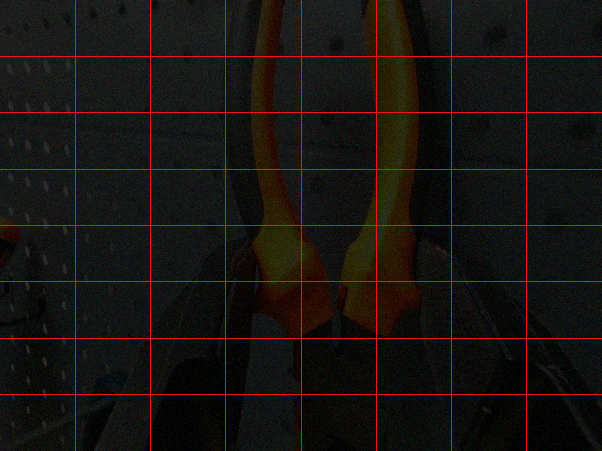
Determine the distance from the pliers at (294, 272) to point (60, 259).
That's roughly 23.2 cm.
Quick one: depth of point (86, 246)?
The camera is 23.0 cm from point (86, 246).
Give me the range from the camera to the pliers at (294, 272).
Estimated at 8.3 cm.
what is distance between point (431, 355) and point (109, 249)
approx 19.7 cm
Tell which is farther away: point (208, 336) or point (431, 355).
I'd go with point (431, 355).
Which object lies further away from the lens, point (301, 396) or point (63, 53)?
Point (63, 53) is the farther one.
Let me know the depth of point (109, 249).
Close to 21.9 cm.
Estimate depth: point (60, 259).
About 25.0 cm.
